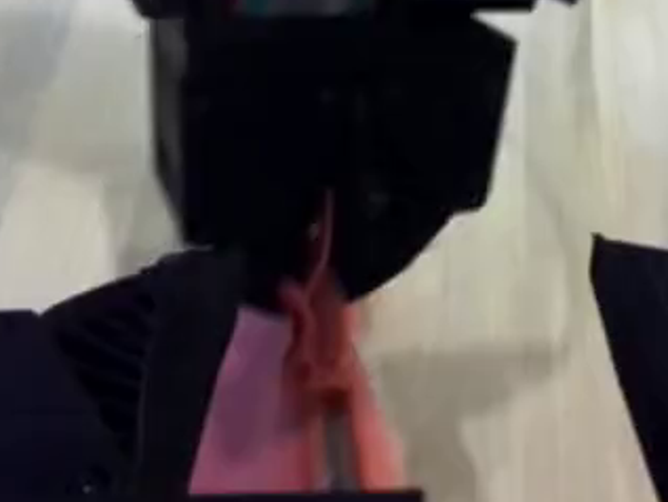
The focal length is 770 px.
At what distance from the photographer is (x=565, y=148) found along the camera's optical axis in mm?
406

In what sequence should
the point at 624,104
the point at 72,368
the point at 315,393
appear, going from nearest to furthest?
the point at 72,368
the point at 315,393
the point at 624,104

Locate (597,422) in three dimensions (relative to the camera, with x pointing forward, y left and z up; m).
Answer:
(0.352, -0.122, -0.080)

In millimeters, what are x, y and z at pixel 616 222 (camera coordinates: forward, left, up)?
(397, -150, 15)

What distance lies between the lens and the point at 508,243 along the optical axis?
0.37m

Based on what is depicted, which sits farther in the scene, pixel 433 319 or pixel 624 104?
pixel 624 104

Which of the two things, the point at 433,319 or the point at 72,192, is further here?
the point at 433,319

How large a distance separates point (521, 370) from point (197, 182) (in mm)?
217

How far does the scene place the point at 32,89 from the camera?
33.4cm

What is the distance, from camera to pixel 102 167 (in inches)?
13.00

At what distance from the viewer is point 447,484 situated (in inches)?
12.71

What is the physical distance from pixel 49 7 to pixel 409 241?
0.719ft

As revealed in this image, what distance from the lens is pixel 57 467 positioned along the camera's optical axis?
0.377ft

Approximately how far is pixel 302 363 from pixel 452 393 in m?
0.13

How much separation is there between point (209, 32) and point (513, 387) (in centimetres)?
24.1

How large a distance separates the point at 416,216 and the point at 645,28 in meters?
0.32

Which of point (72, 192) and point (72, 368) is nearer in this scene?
point (72, 368)

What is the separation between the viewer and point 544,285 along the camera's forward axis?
370mm

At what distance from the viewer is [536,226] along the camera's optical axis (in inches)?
15.00

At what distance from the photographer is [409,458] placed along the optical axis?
0.32 metres

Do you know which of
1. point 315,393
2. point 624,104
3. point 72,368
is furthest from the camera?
point 624,104

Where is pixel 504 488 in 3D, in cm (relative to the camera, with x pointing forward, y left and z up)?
(32.9, -7.3, -10.1)
